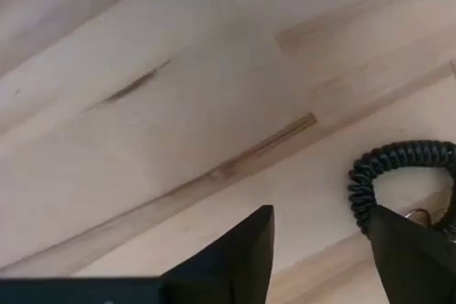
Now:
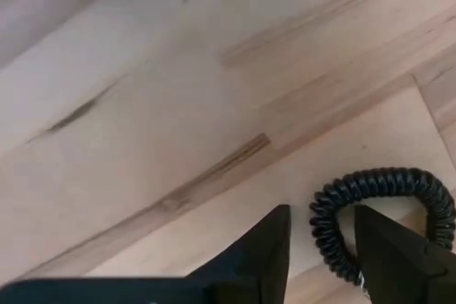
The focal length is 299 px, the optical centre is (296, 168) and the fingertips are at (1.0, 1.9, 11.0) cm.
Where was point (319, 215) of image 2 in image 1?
[356, 182]
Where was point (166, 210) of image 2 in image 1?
[214, 181]
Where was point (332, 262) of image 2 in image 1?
[365, 226]
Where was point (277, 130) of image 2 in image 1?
[324, 111]
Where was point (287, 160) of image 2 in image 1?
[331, 138]
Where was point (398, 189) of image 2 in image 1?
[433, 159]
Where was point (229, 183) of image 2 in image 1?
[277, 157]
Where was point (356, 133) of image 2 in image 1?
[396, 115]
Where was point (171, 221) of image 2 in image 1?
[219, 191]
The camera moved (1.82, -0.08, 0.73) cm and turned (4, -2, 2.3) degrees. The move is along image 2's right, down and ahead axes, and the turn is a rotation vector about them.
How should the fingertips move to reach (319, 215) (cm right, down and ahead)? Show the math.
Match in image 1: (356, 182)
Lens distortion: small
Without the rotation = (356, 182) rotated by (-4, 2, -2.3) degrees = (368, 201)
Parallax in x = 368 - 319 = 49 px
Pixels from centre = 368 - 296 = 72 px
Depth = (focal length · move right - pixels from centre · move ahead) / parallax = (299 · 1.82 - 72 · 0.73) / 49 = (544.18 - 52.56) / 49 = 491.62 / 49 = 10.0 cm
Right of the camera = (x - centre x) · depth / focal length = (319 - 296) · 10.0 / 299 = 0.8 cm
Down from the camera = (y - centre y) · depth / focal length = (215 - 168) · 10.0 / 299 = 1.6 cm
From the fingertips = (right, down, depth) - fingertips = (0.8, 1.6, 10.0) - (1.0, 1.9, 11.0) = (-0.2, -0.3, -1.0) cm
Between the fingers? yes
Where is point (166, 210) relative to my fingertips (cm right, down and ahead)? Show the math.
Match in image 1: (214, 181)
Lens distortion: small
Without the rotation = (214, 181) rotated by (-4, 2, -2.3) degrees = (226, 205)
Parallax in x = 226 - 166 = 60 px
Pixels from centre = 226 - 296 = -70 px
Depth = (focal length · move right - pixels from centre · move ahead) / parallax = (299 · 1.82 - (-70) · 0.73) / 60 = (544.18 - (-51.1)) / 60 = 595.28 / 60 = 9.9 cm
Right of the camera = (x - centre x) · depth / focal length = (166 - 296) · 9.9 / 299 = -4.3 cm
Down from the camera = (y - centre y) · depth / focal length = (210 - 168) · 9.9 / 299 = 1.4 cm
From the fingertips = (right, down, depth) - fingertips = (-4.3, 1.4, 9.9) - (1.0, 1.9, 11.0) = (-5.3, -0.5, -1.1) cm
Between the fingers? no
